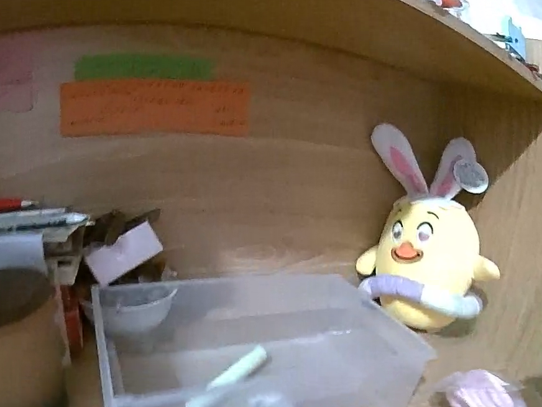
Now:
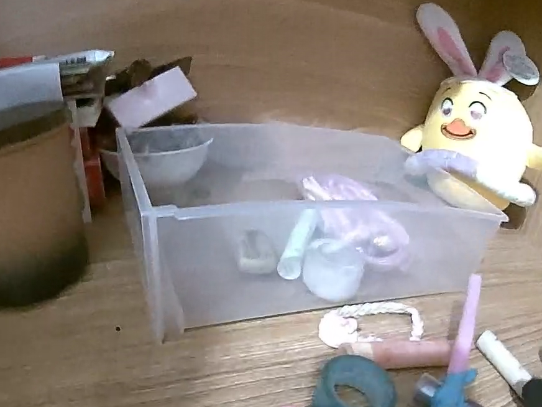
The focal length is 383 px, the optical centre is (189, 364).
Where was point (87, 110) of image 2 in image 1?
[67, 269]
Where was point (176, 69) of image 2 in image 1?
[146, 223]
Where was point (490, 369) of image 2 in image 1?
out of view
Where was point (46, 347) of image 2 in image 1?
out of view
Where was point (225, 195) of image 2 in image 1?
[187, 339]
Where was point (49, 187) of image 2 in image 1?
[35, 357]
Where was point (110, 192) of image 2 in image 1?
[87, 337]
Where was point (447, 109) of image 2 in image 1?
[397, 232]
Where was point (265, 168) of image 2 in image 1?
[221, 317]
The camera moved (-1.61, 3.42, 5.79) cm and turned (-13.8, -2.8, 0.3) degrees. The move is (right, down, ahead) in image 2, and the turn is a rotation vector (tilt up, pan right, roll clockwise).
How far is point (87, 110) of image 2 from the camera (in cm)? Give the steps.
Same point in image 1: (67, 269)
Lens distortion: too large to triangulate
Depth ≈ 23.5 cm
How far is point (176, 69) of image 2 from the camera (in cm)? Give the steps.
Same point in image 1: (146, 223)
Lens distortion: too large to triangulate
Depth ≈ 25.5 cm
